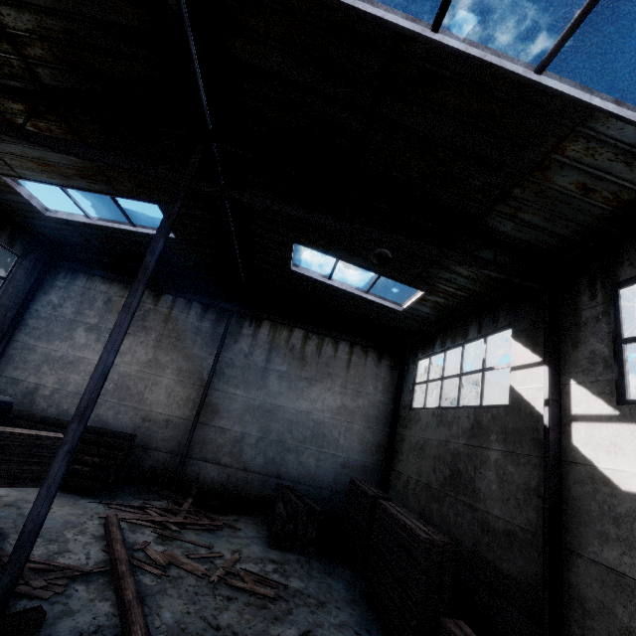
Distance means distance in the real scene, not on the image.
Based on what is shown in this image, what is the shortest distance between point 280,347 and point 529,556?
10.2 m

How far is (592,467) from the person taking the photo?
5.11m

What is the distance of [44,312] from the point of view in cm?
1291

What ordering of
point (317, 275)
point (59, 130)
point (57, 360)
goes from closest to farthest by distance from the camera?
point (59, 130), point (317, 275), point (57, 360)

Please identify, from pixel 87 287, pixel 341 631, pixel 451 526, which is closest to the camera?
pixel 341 631

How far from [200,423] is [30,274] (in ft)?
29.9

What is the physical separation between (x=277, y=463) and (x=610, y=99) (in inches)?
517

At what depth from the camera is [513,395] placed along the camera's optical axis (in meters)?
7.25

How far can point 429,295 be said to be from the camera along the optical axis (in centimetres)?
1009

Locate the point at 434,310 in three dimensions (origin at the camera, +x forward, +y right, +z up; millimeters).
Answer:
(10914, 4008, 256)

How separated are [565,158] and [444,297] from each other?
17.5 ft

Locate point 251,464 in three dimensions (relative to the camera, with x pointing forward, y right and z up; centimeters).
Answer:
(1236, -257, -570)

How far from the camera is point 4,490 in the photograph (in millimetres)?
8422

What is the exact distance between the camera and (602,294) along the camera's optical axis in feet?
18.8

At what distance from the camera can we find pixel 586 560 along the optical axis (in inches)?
191

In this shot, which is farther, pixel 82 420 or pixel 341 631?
pixel 341 631

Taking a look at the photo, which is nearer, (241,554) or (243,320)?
(241,554)

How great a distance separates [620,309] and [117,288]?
16.0 meters

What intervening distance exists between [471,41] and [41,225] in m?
14.4

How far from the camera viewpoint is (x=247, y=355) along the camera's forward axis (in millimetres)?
13531

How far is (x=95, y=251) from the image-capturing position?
1343cm

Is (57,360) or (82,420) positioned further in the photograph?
(57,360)

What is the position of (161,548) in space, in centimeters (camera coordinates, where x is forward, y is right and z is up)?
(740, -364, -536)
